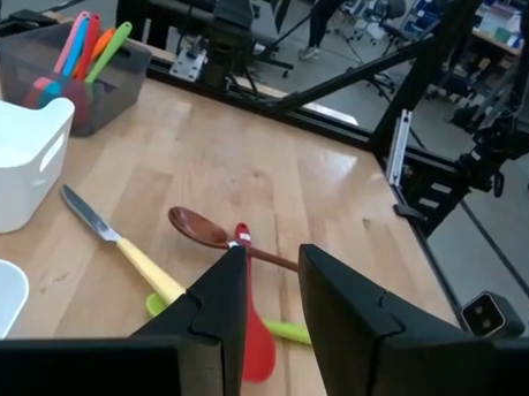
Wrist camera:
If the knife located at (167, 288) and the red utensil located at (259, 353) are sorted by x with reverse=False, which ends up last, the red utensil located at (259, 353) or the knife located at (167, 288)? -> The red utensil.
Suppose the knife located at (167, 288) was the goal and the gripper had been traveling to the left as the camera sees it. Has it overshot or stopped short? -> Stopped short.
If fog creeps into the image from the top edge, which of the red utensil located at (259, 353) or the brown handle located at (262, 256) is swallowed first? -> The brown handle.
